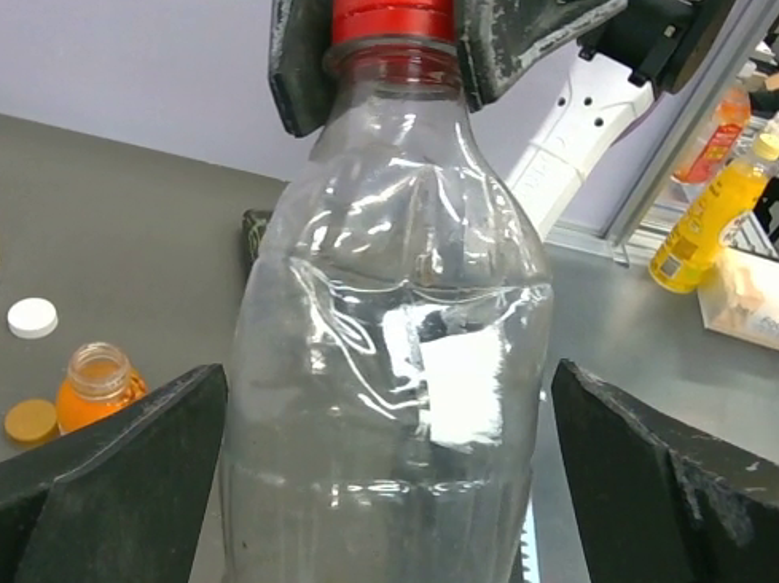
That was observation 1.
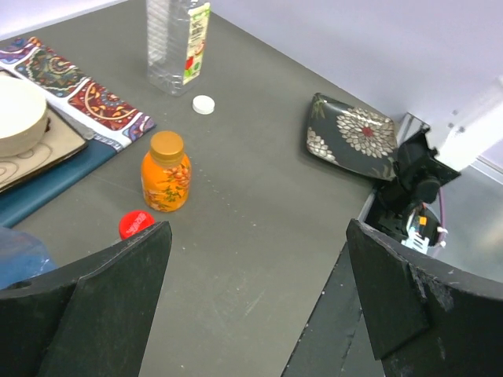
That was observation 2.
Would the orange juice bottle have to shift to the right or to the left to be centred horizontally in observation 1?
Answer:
left
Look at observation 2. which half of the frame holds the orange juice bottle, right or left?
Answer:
left
